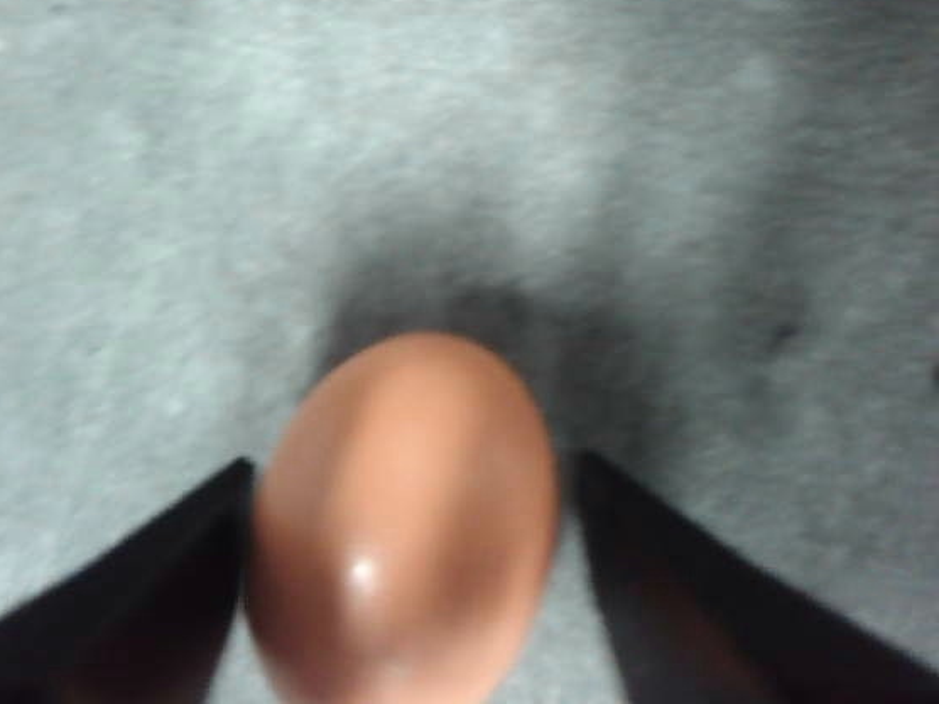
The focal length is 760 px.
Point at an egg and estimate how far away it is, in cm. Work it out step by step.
Position in the image: (407, 500)
Edges: (252, 518), (556, 518)
Apparent span = 556 − 252 = 304 px
Real span ≈ 4.2 cm
Distance from the camera = focal length × real span / apparent span = 760 × 4.2 / 304 = 10.5 cm
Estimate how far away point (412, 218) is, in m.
0.13
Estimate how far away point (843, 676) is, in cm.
6.6
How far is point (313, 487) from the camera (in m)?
0.10
